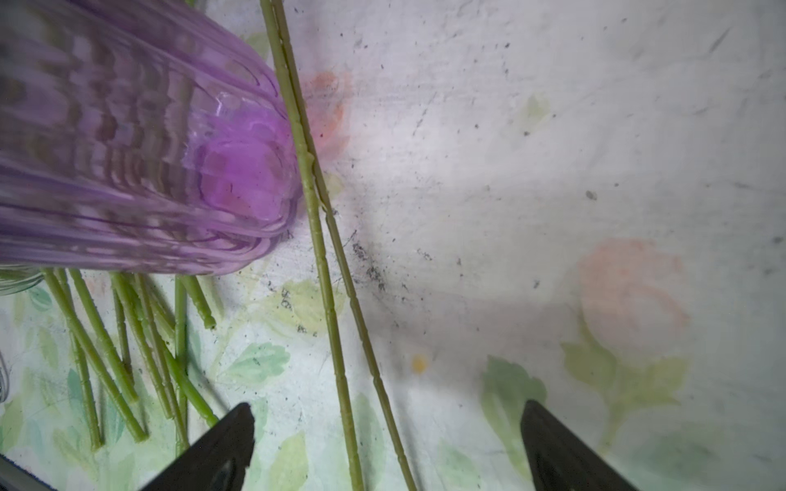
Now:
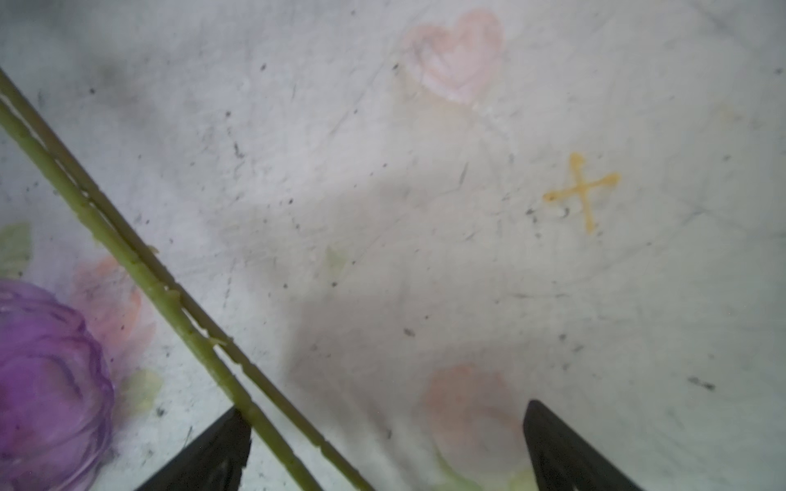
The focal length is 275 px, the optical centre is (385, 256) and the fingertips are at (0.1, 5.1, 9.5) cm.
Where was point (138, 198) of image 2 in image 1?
[363, 24]
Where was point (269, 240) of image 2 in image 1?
[474, 80]
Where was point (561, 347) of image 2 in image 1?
[770, 250]
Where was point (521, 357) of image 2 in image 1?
[714, 249]
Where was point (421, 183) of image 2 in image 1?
[661, 44]
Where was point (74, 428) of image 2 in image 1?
[276, 200]
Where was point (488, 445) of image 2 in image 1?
[639, 323]
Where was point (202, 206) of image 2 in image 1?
[419, 38]
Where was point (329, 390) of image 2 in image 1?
[489, 231]
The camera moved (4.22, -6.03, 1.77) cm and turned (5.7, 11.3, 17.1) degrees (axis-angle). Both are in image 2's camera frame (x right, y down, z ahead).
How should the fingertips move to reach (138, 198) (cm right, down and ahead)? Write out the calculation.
Same point in image 1: (363, 24)
Lens distortion: small, but non-square pixels can throw off triangulation
Depth ≈ 12.4 cm
Right of the camera ≈ -11.2 cm
Down from the camera ≈ -2.4 cm
Offset = (right, down, depth) - fingertips = (-11.2, -2.4, 12.4) - (0.1, 5.1, 9.5) = (-11.3, -7.5, 2.9) cm
Between the fingers? no
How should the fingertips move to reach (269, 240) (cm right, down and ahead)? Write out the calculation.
Same point in image 1: (474, 80)
Lens distortion: small
With the camera's turn undone = (474, 80) rotated by (-5.7, -11.3, -17.1) degrees = (368, 111)
Disparity in y = 111 - 240 = -129 px
Pixels from centre = 111 - 256 = -145 px
Depth = (focal length · move down - pixels from centre · move ahead) / disparity = (275 · (-6.03) - (-145) · 1.77) / (-129) = (-1658.25 - (-256.65)) / (-129) = -1401.6 / (-129) = 10.9 cm
Right of the camera = (x - centre x) · depth / focal length = (269 - 385) · 10.9 / 275 = -4.6 cm
Down from the camera = (y - centre y) · depth / focal length = (240 - 256) · 10.9 / 275 = -0.6 cm
Offset = (right, down, depth) - fingertips = (-4.6, -0.6, 10.9) - (0.1, 5.1, 9.5) = (-4.7, -5.7, 1.4) cm
Between the fingers? no
